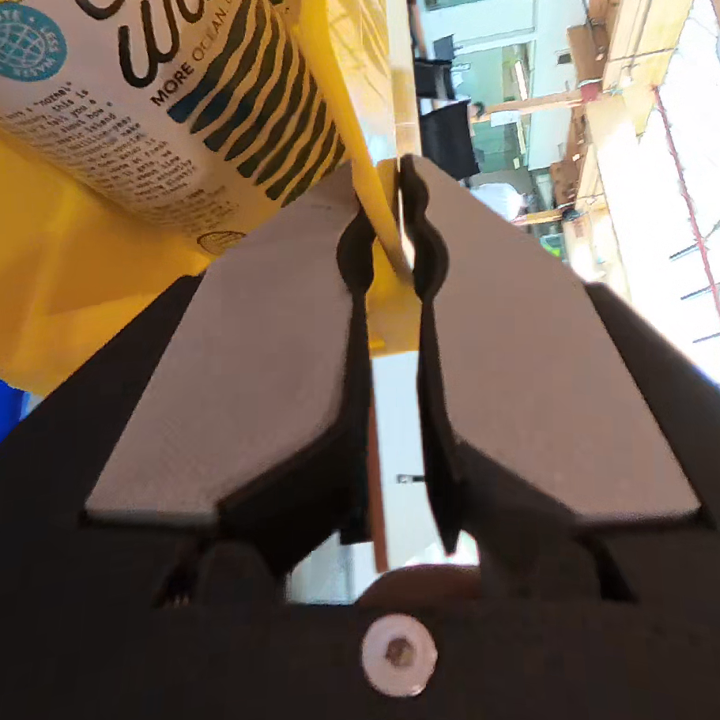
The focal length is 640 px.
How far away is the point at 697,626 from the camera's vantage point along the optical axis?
0.060 m

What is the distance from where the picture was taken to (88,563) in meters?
0.067

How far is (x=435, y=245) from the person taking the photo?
10.1 cm

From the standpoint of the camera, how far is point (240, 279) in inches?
3.75

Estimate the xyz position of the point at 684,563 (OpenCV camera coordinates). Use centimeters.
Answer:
(3.1, 1.7, 6.4)

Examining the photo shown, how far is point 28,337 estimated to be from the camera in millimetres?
149

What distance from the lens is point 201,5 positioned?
0.378 feet

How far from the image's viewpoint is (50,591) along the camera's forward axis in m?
0.065

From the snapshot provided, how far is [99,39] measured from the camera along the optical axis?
0.107 meters

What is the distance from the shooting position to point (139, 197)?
14.4cm
